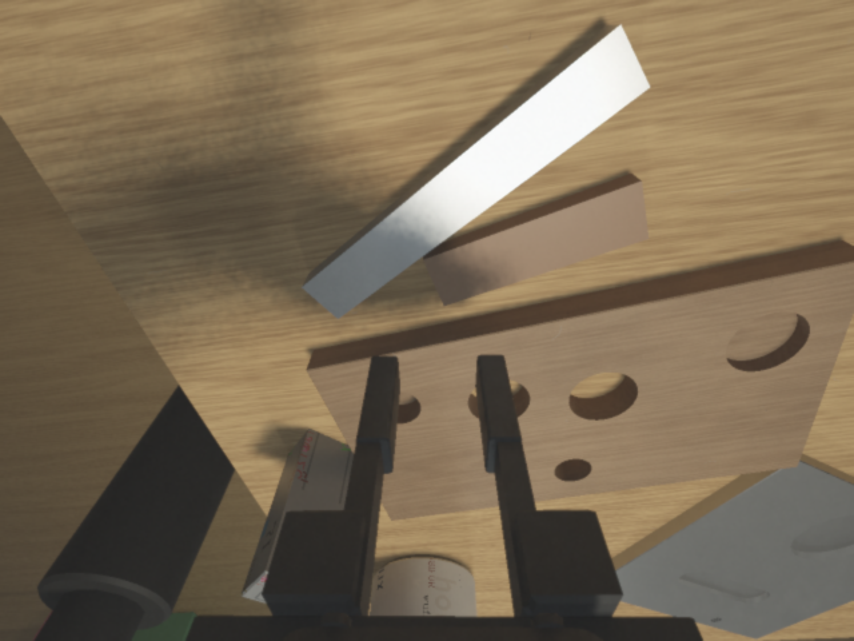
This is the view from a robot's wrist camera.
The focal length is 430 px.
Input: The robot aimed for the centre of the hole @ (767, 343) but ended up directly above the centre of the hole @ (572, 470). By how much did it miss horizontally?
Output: about 103 mm
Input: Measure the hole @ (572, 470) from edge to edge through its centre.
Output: about 19 mm
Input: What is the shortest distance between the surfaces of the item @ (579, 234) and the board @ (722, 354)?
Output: about 14 mm
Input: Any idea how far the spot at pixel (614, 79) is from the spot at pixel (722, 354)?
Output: about 118 mm
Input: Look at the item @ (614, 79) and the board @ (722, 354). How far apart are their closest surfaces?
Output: about 20 mm
